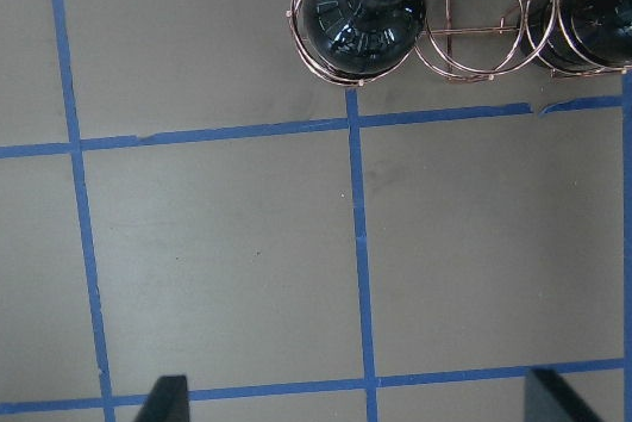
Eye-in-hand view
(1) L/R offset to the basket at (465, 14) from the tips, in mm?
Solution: right by 117mm
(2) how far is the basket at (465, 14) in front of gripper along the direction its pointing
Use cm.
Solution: 32.1cm
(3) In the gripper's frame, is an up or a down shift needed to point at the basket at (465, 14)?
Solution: up
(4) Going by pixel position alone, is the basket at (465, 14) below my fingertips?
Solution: no
